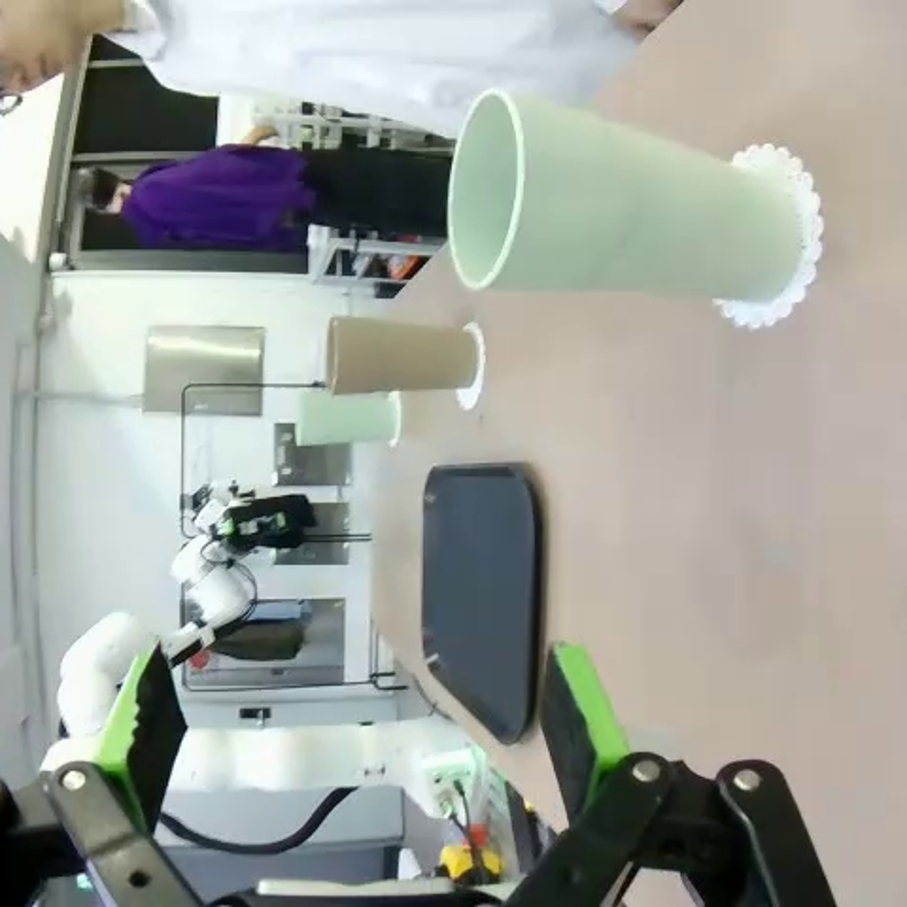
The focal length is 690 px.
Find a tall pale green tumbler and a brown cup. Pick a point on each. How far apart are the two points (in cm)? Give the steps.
Tall pale green tumbler: pixel (571, 199), depth ≈ 23.1 cm
Brown cup: pixel (373, 354), depth ≈ 70.1 cm
Difference in the image plane ≈ 6.4 cm
Depth difference = 70.1 - 23.1 = 47.0 cm
Distance = √(difference in the image plane² + depth difference²) = √(6.4² + 47.0²) = 47.4 cm
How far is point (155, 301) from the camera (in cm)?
457.5
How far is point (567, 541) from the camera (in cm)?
51.9
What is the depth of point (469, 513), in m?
0.737
